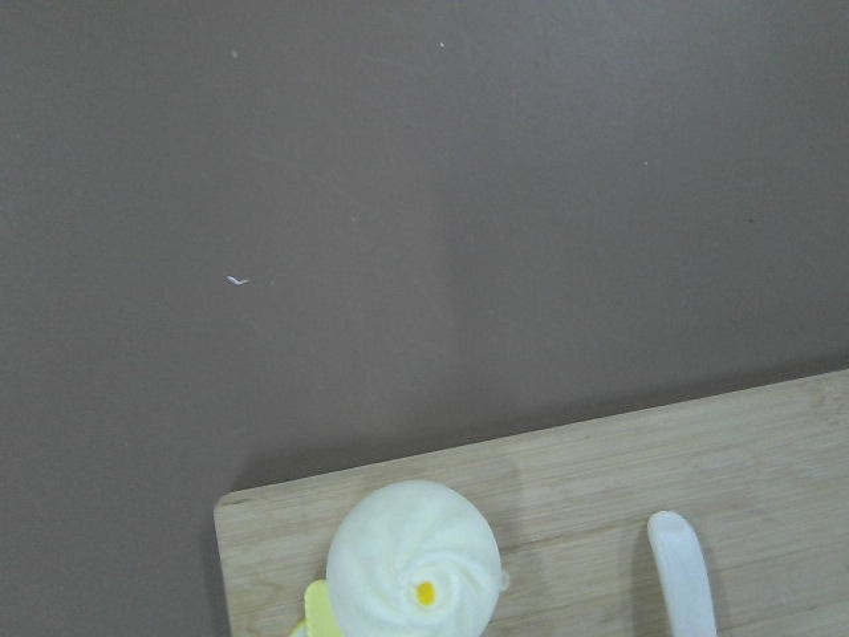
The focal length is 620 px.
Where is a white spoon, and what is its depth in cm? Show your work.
Pixel: (679, 560)
Edge pixels: (660, 580), (704, 570)
Size in pixels = √((704 − 660)² + (580 − 570)²) = 45 px
Physical size ≈ 1.7 cm
Depth = focal length × physical size / size in pixels = 620 × 1.7 / 45 = 23.4 cm
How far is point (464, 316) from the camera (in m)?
0.254
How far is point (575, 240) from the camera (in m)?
0.261
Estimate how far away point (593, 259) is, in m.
0.261
